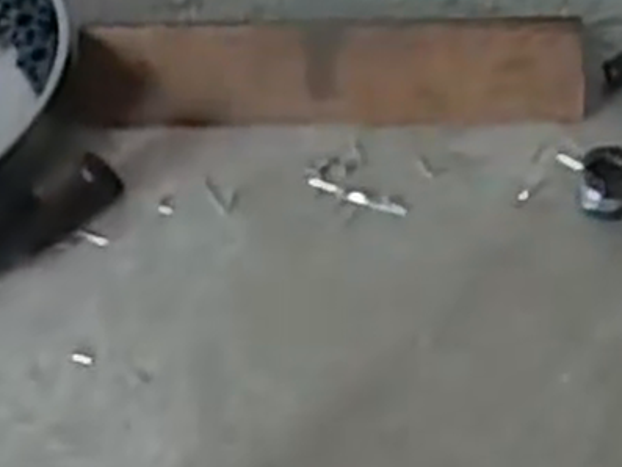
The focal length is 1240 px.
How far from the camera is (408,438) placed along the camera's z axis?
379 mm

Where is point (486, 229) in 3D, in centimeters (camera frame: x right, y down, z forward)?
(5.9, -0.1, 41.5)

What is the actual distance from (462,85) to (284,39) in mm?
67

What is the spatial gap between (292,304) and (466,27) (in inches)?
4.60

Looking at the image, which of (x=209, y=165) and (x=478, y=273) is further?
(x=209, y=165)

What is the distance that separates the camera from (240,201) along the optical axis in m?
0.436

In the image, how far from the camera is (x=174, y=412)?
0.394 meters

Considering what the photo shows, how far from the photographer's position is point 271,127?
1.512ft

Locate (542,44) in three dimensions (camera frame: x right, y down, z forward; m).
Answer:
(0.082, -0.067, 0.430)

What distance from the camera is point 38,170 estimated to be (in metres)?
0.457

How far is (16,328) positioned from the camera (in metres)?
0.420

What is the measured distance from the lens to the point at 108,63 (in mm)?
458

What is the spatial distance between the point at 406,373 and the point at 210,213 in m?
0.094

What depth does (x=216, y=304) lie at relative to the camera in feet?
1.354

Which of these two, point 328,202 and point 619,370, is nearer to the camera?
point 619,370

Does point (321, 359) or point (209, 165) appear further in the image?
point (209, 165)

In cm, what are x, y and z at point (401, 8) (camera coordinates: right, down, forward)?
(3.6, -8.8, 47.8)

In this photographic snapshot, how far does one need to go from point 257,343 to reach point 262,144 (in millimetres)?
85

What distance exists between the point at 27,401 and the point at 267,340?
78 millimetres

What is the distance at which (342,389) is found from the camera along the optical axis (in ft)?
1.284

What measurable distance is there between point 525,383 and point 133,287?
0.441ft
